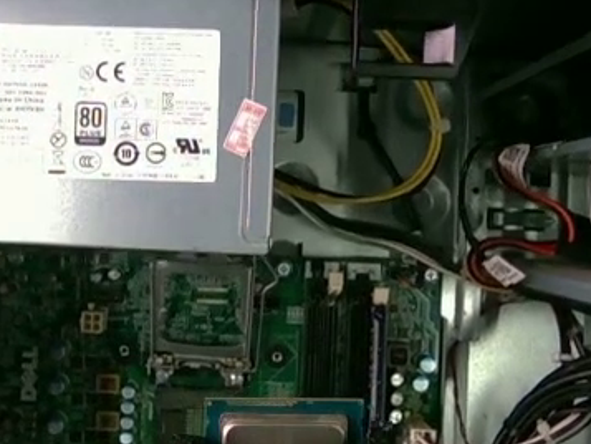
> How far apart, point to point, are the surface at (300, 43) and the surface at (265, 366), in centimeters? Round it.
About 16 centimeters, straight-line.
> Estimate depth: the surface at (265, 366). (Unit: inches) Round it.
The surface at (265, 366) sits about 13 inches away.
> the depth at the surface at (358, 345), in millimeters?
Estimated at 320 millimeters.
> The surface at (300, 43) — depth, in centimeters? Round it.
It's 33 centimeters away.
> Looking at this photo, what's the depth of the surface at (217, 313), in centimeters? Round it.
The depth is 32 centimeters.
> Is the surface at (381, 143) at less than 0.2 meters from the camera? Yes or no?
no
